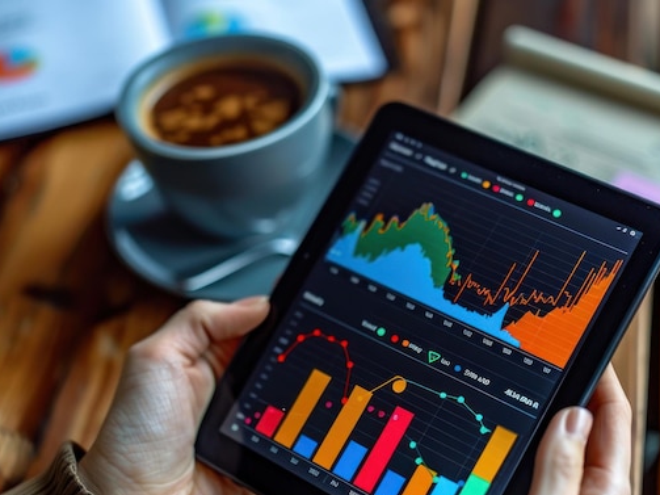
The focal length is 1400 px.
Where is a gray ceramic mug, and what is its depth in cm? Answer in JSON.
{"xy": [242, 166], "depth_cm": 72.9}
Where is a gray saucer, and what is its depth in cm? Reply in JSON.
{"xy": [201, 250], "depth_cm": 78.3}
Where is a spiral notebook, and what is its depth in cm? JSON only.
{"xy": [623, 129], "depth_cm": 82.1}
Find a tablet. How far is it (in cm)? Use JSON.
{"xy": [429, 344], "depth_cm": 65.4}
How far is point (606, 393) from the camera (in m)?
0.65
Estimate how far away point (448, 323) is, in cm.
65.4
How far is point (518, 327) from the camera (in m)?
0.64
